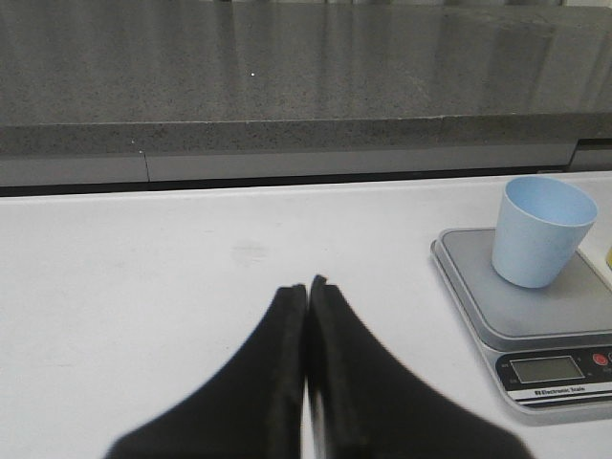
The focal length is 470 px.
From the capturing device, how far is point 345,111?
1.961ft

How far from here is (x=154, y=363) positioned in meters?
0.394

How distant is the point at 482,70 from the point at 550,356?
0.501m

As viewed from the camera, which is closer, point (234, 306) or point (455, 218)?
point (234, 306)

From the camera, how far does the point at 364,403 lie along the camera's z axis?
0.067m

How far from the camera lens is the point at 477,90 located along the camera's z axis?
676 millimetres

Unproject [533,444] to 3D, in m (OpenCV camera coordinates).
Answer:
(0.167, 0.174, 0.348)

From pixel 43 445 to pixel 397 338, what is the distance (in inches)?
11.36

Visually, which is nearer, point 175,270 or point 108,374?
point 108,374

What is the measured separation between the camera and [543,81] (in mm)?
714

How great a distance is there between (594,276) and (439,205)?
0.648 ft

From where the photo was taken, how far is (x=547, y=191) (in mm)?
433

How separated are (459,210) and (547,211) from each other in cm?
15.9

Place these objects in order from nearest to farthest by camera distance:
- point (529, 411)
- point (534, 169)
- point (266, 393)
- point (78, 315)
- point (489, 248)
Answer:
1. point (266, 393)
2. point (529, 411)
3. point (78, 315)
4. point (489, 248)
5. point (534, 169)

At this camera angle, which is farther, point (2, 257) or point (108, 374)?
point (2, 257)

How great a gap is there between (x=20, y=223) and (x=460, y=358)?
1.612 ft

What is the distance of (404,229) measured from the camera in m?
0.559

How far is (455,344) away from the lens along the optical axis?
42.2 cm

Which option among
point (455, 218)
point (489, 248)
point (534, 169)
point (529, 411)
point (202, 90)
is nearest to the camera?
point (529, 411)

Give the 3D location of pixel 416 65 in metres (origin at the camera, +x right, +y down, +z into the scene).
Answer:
(0.177, -0.230, 0.759)

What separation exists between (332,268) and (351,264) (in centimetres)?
2.2

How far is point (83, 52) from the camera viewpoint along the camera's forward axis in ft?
2.427

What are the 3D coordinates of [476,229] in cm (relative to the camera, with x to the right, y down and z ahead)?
(18.2, 2.2, 50.4)
